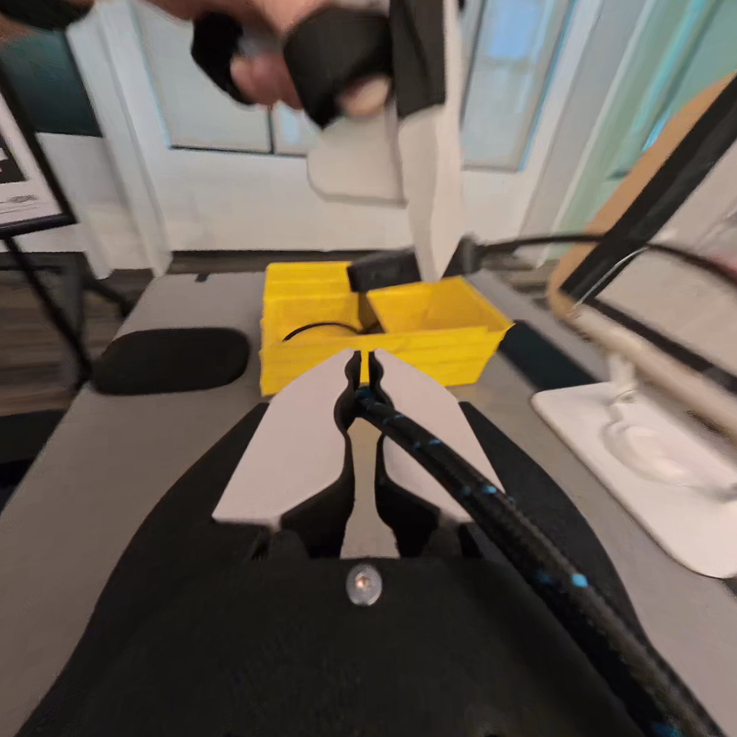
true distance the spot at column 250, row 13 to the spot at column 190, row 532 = 0.184 m
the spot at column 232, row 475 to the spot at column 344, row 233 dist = 3.024 m
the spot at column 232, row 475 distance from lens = 0.073 m
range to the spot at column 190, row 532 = 0.062 m
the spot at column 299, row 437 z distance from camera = 0.083 m
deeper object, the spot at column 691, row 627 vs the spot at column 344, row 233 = the spot at column 344, row 233
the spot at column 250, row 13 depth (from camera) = 0.123 m
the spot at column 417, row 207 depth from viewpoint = 0.109 m
